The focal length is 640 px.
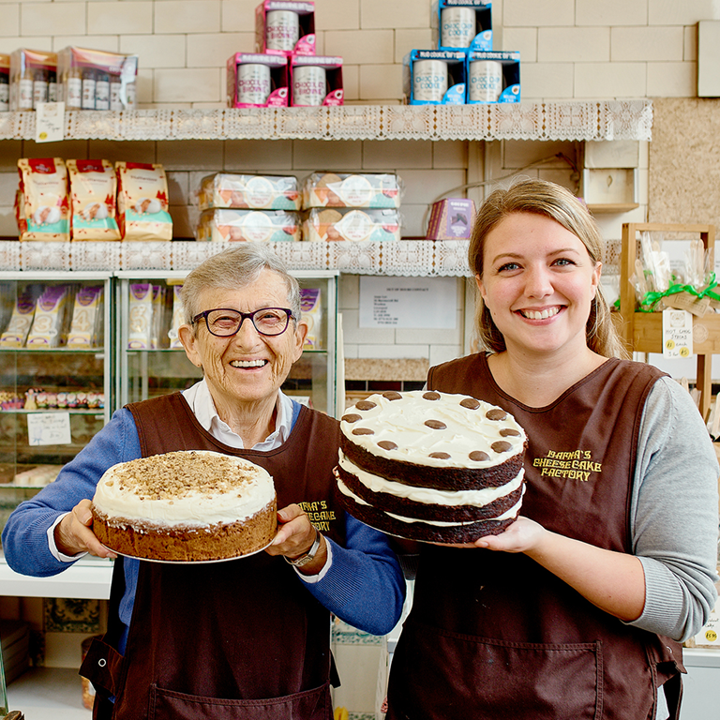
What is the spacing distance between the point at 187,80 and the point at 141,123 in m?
0.55

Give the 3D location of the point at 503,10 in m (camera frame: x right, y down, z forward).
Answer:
(0.73, -1.77, 3.27)

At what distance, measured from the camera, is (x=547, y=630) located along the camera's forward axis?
45.7 inches

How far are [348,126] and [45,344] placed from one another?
5.74ft

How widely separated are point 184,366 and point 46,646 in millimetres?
1717

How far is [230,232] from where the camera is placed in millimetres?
2953

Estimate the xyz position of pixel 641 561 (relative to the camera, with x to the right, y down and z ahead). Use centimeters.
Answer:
(48, 35, 111)

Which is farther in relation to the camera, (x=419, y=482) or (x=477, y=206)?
(x=477, y=206)

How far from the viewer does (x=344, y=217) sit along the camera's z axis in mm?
2957

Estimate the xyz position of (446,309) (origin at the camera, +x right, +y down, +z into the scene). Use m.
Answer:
(0.46, -0.26, 3.39)

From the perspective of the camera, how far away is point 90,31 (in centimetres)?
338

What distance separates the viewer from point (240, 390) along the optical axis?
139 cm

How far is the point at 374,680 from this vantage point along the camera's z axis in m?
2.49

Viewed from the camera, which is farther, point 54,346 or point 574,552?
point 54,346

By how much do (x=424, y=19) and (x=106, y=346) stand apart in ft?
7.44

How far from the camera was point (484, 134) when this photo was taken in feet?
9.48

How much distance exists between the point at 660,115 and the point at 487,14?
3.37 feet

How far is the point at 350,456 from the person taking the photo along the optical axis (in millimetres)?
1202

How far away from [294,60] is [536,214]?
2106mm

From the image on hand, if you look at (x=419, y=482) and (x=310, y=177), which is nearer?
(x=419, y=482)

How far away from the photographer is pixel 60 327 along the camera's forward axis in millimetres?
3115

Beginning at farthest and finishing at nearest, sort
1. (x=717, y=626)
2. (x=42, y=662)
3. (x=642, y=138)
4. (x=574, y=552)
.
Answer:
(x=42, y=662)
(x=642, y=138)
(x=717, y=626)
(x=574, y=552)

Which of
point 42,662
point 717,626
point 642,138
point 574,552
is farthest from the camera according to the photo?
point 42,662
